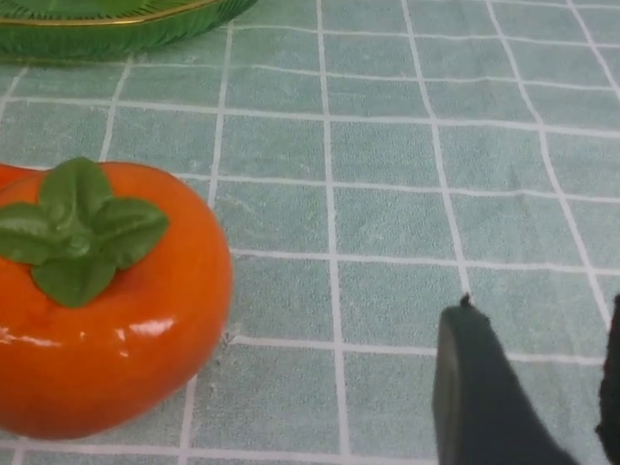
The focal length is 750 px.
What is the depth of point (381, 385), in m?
0.246
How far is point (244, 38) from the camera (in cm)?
38.9
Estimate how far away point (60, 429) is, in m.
0.199
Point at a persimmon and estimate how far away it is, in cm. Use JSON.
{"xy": [75, 288], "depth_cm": 19.6}
